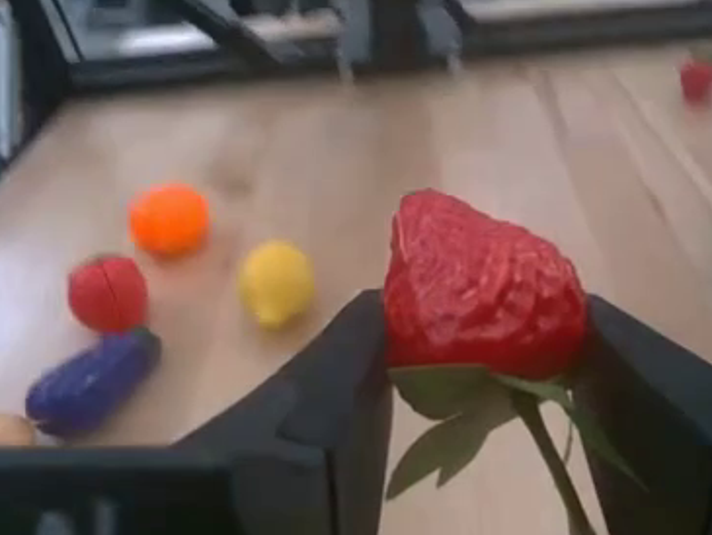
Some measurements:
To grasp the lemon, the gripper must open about 4.3 centimetres.
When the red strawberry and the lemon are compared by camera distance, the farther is the lemon.
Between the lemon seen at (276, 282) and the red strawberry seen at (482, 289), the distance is 27.9 centimetres.
